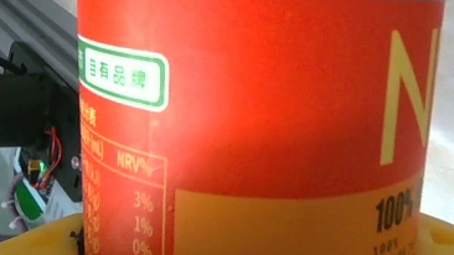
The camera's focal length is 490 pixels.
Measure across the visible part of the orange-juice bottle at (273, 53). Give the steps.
True size ≈ 4.9 cm
Endpoints: (80, 53), (437, 53)
Size in the image = 437 - 80 = 357 px
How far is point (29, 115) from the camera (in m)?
0.405
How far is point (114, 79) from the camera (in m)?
0.062
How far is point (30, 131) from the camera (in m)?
0.410
